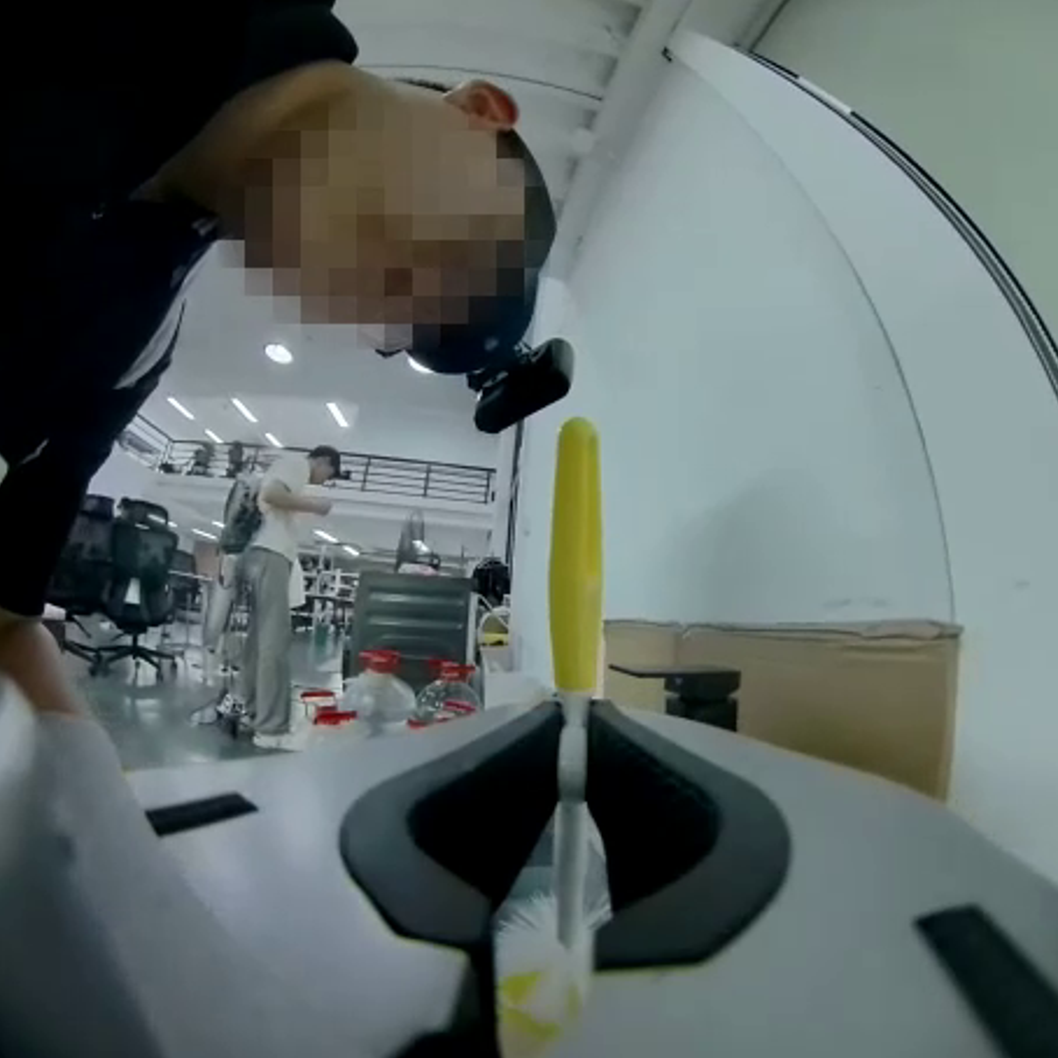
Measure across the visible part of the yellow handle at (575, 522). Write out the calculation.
True size ≈ 8.9 cm
Opposite edges: (575, 418), (575, 690)
Size in the image = 690 - 418 = 272 px
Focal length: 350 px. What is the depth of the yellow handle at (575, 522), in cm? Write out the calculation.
Distance from the camera = focal length * true size / size in the image = 350 * 8.9 / 272 = 11.5 cm
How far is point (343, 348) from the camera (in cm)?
513.1
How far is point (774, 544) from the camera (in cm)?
34.3
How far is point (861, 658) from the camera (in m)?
0.20
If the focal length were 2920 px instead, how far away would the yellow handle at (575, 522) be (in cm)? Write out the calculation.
Distance from the camera = focal length * true size / size in the image = 2920 * 8.9 / 272 = 95.5 cm
